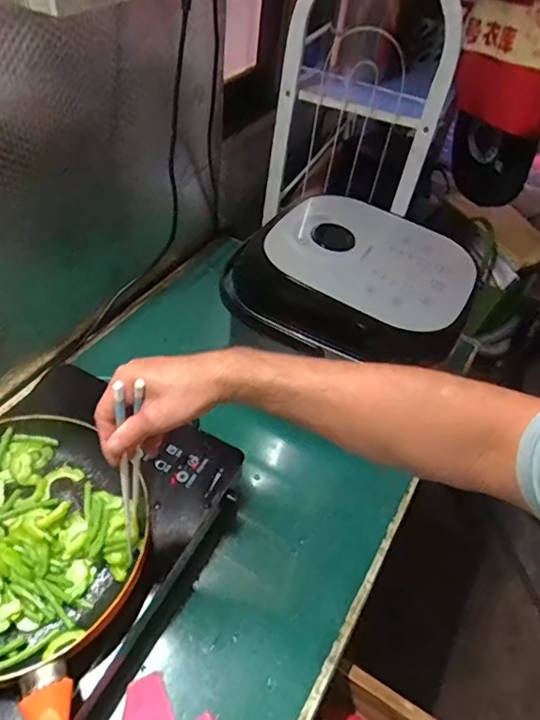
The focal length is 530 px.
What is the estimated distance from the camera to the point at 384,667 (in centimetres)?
133.5

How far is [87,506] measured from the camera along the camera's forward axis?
0.615 m

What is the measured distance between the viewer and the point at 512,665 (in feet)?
4.488

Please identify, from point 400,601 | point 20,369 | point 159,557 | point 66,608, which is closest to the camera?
point 66,608

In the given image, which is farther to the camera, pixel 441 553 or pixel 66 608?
pixel 441 553

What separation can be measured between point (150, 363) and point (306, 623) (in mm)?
406

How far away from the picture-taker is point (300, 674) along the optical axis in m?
0.605

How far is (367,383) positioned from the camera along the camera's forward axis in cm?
42.1

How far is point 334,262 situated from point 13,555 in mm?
512

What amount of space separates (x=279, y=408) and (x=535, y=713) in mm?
1384

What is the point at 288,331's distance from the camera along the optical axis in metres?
0.710

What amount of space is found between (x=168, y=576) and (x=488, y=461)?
41.5cm

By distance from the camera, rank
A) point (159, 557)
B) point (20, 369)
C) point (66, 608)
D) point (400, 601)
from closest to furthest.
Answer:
point (66, 608)
point (159, 557)
point (20, 369)
point (400, 601)

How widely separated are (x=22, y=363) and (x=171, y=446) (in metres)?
0.310

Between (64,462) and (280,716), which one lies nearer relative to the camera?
(280,716)

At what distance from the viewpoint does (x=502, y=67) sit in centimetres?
104.2

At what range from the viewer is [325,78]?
1057 mm

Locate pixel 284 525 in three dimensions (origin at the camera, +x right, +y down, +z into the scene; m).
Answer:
(0.019, 0.226, 0.719)

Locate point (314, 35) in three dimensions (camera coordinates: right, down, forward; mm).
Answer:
(94, -690, 1110)

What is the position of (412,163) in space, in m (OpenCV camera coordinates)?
(0.272, -0.377, 1.010)

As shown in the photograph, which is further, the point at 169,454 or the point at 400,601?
the point at 400,601

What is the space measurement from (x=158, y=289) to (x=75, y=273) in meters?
0.253

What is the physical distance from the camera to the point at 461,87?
1214 mm
